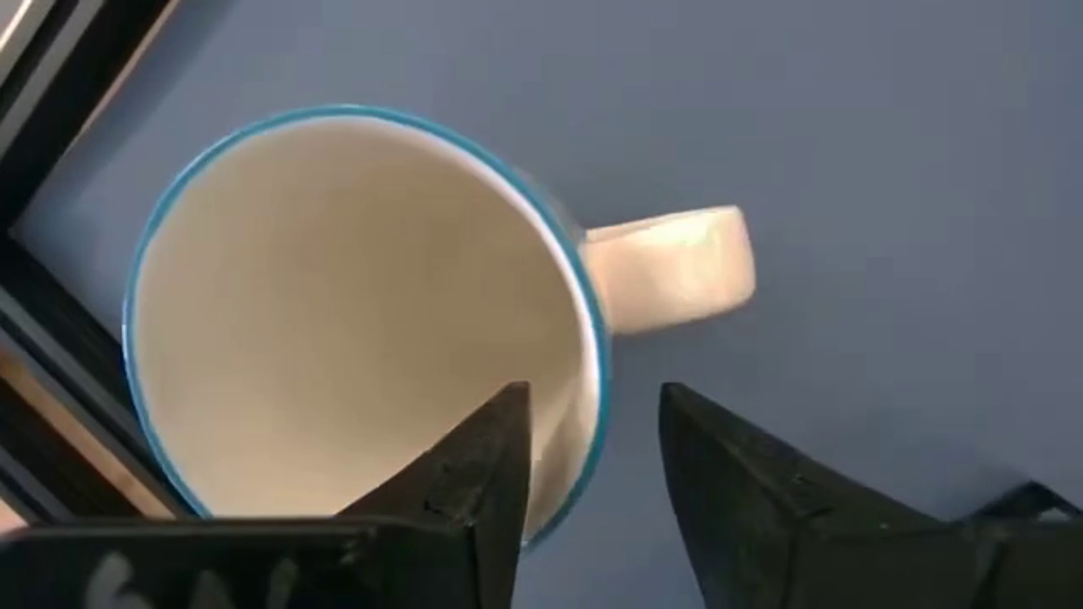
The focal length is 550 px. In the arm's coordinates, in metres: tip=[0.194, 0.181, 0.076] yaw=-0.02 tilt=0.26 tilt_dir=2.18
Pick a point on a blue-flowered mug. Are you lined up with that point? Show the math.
Blue-flowered mug: at (276, 340)
Going straight down, the gripper lands at: (596, 405)
Error right in the image ≈ -0.076 m
Error up in the image ≈ 0.009 m
Image right, in the arm's axes = (cos(yaw), sin(yaw)) = (cos(-0.02), sin(-0.02)) = (1.000, -0.020)
Image up, in the arm's axes = (-sin(yaw), cos(yaw)) = (0.020, 1.000)
Move = error right · image right + error up · image up = -0.076 · (1.000, -0.020) + 0.009 · (0.020, 1.000) = (-0.076, 0.011) m
New position = tip + move = (0.194, 0.181) + (-0.076, 0.011) = (0.118, 0.192) m
Length of the move = √((-0.076)² + 0.011²) = 0.077 m
Lined up (within 0.02 m)? 0.077 ≥ 0.02, so no
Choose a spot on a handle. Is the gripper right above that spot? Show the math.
Handle: at (670, 268)
Going straight down, the gripper lands at: (596, 405)
Error right in the image ≈ 0.013 m
Error up in the image ≈ 0.028 m
Image right, in the arm's axes = (cos(yaw), sin(yaw)) = (cos(-0.02), sin(-0.02)) = (1.000, -0.020)
Image up, in the arm's axes = (-sin(yaw), cos(yaw)) = (0.020, 1.000)
Move = error right · image right + error up · image up = 0.013 · (1.000, -0.020) + 0.028 · (0.020, 1.000) = (0.014, 0.028) m
New position = tip + move = (0.194, 0.181) + (0.014, 0.028) = (0.208, 0.209) m
Length of the move = √(0.014² + 0.028²) = 0.031 m
Lined up (within 0.02 m)? 0.031 ≥ 0.02, so no
